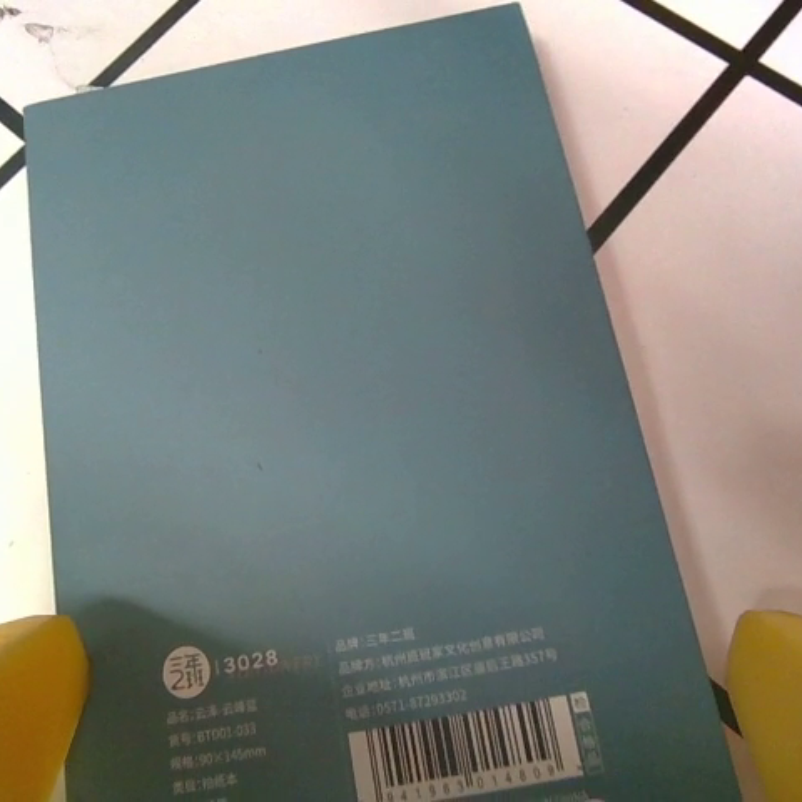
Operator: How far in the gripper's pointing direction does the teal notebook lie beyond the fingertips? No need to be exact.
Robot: 3 cm
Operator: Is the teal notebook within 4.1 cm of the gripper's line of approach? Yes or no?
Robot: Yes
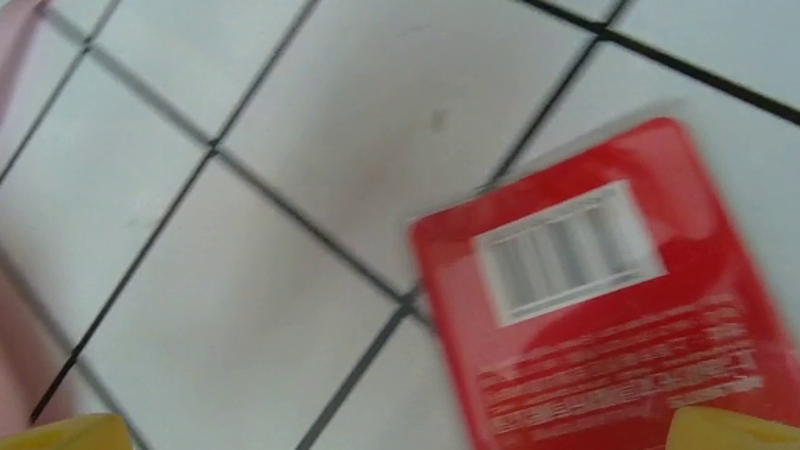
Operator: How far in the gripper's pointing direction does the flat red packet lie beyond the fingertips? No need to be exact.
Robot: 4 cm
